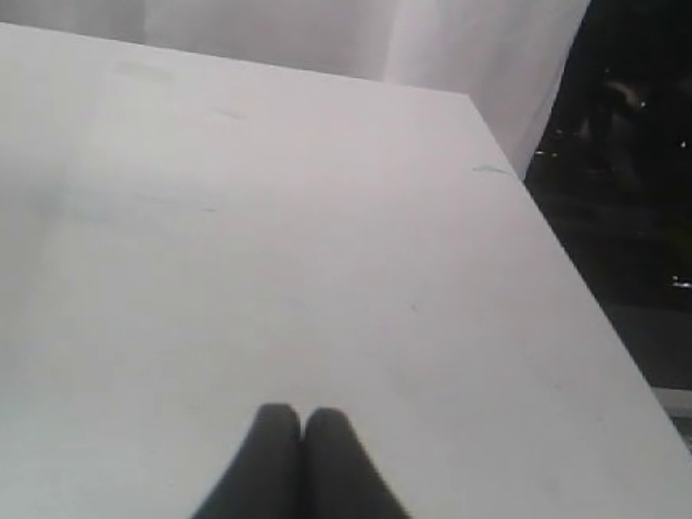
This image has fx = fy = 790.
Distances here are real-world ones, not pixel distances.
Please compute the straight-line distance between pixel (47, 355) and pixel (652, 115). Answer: Roughly 232.9 cm.
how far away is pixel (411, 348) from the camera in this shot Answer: Around 41.5 cm.
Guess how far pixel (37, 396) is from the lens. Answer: Close to 33.5 cm.
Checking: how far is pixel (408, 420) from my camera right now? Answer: That's 37.1 cm.
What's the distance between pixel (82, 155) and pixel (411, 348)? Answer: Best guess: 25.6 cm.
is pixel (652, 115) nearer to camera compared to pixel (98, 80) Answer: No
